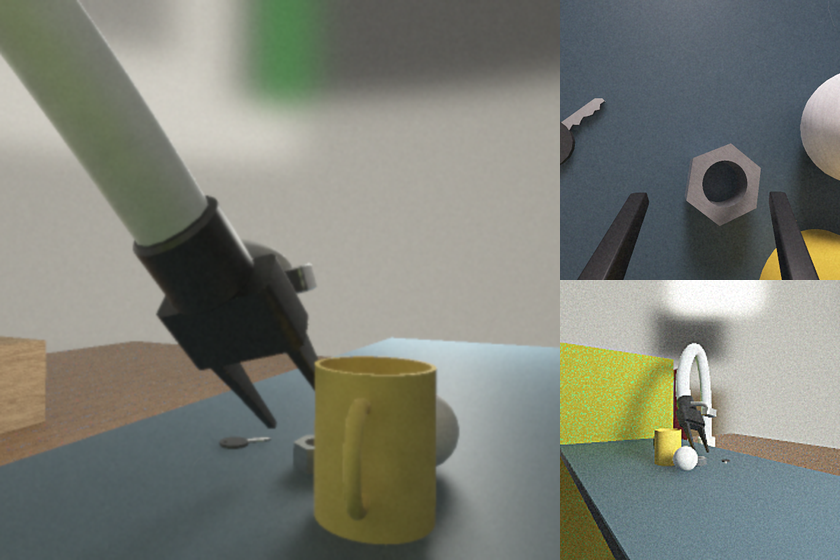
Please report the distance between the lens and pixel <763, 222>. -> The range from the camera to pixel <763, 222> is 5.6 inches.
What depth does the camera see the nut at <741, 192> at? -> Looking through the camera, the nut at <741, 192> is about 5.1 inches away.
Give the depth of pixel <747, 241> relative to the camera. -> Pixel <747, 241> sits 5.5 inches from the camera.
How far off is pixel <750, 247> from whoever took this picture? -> Pixel <750, 247> lies at roughly 5.5 inches from the camera.
